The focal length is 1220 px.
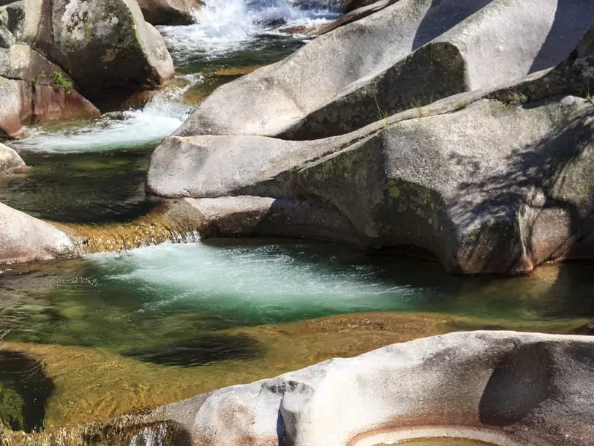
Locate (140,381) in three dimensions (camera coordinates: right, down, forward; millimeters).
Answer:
(-1168, 1182, 9072)

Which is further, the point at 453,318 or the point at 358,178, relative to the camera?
the point at 358,178

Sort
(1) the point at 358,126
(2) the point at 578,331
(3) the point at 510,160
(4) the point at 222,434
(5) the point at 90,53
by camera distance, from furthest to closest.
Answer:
(5) the point at 90,53 > (1) the point at 358,126 > (3) the point at 510,160 > (2) the point at 578,331 > (4) the point at 222,434

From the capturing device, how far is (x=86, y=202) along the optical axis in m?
14.1

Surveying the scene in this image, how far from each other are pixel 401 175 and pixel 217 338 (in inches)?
114

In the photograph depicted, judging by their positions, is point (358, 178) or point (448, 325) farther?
point (358, 178)

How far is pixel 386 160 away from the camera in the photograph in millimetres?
12142

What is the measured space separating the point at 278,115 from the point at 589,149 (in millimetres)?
4503

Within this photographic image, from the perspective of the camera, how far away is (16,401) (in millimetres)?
8906

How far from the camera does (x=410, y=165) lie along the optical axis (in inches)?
474

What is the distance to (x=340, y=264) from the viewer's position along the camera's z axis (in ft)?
41.1

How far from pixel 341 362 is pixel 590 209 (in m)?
4.67

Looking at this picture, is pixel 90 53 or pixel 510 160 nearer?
pixel 510 160

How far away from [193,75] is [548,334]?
12.0 meters

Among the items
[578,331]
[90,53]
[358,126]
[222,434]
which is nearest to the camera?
[222,434]

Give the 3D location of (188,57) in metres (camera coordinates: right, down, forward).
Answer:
(-1.90, -2.89, 21.20)

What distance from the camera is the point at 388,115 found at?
13.9 metres

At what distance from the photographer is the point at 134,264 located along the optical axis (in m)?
12.4

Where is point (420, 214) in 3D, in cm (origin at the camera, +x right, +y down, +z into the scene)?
(121, -9, 1209)

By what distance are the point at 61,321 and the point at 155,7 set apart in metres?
13.1

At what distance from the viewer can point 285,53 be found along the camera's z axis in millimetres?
20971

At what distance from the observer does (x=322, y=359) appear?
9.43 m

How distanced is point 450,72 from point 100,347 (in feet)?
18.2
